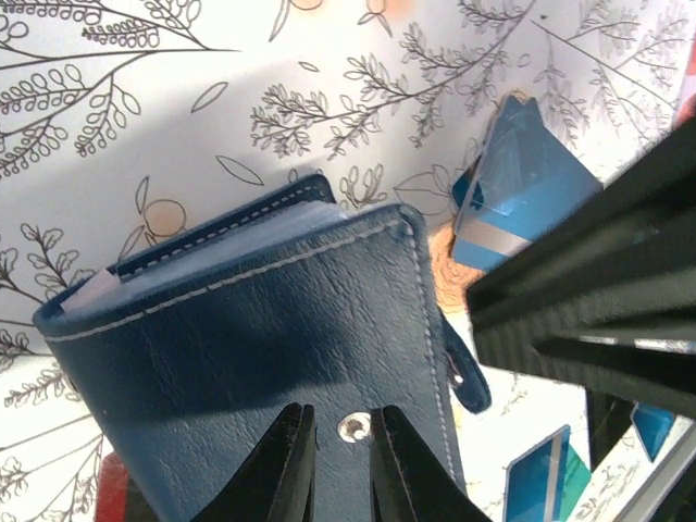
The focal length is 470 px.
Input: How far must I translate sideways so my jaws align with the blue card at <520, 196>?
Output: Estimate: 7 cm to the right.
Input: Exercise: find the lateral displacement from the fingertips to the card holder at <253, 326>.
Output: Probably 2 cm to the left.
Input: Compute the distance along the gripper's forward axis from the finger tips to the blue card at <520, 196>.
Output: The blue card at <520, 196> is 10 cm ahead.
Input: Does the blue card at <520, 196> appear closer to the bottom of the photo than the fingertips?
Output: No.
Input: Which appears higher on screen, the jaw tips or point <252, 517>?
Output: In the shot, the jaw tips appear higher than point <252, 517>.
